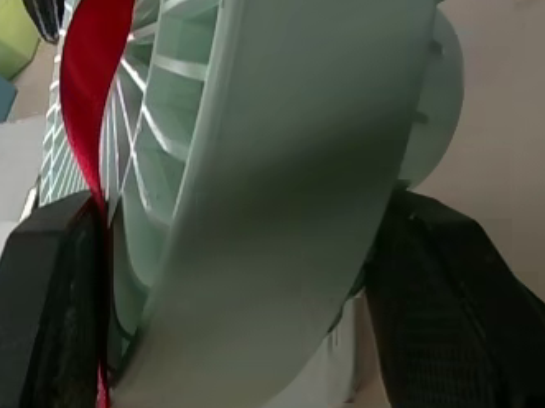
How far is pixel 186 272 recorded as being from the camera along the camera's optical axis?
0.231 feet

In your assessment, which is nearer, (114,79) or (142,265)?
(142,265)

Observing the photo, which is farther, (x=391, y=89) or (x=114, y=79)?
(x=114, y=79)

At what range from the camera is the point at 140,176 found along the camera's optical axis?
8.0 cm

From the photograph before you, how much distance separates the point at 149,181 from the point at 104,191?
0.075ft

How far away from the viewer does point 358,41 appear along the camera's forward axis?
0.212 ft

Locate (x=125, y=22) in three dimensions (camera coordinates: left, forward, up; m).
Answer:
(0.025, 0.108, 0.032)

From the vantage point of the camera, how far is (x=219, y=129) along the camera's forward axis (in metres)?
0.06

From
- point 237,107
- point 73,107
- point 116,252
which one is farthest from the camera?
point 73,107

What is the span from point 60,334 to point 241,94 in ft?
0.10

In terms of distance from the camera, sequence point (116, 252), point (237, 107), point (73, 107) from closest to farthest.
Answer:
1. point (237, 107)
2. point (116, 252)
3. point (73, 107)

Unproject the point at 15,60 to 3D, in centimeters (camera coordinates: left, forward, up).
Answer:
(26.6, 63.8, 15.0)

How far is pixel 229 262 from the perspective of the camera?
71 millimetres

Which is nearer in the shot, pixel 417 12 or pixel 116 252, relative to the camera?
pixel 417 12

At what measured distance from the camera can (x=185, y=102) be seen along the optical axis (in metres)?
0.08

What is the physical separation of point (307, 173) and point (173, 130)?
0.02m

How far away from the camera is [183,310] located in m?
0.07

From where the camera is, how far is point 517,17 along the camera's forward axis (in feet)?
0.78

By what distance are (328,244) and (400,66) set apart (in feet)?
0.07

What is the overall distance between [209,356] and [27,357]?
2.6cm

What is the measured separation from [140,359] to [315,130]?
1.43 inches

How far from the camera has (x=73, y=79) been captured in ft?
0.36

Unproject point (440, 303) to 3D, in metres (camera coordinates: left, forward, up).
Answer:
(-0.018, 0.074, -0.011)
